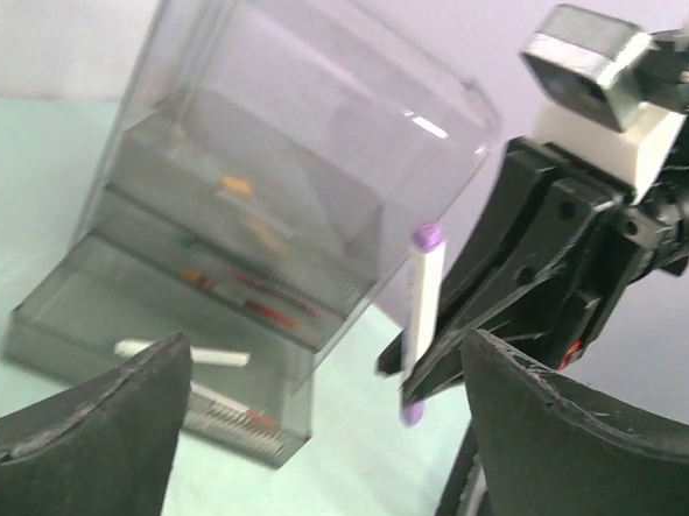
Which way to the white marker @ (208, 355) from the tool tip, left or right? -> left
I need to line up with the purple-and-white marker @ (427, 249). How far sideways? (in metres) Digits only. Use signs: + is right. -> 0.038
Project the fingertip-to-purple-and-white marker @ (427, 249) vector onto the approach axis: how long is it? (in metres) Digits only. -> 0.050
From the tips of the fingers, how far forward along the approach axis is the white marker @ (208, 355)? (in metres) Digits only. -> 0.162
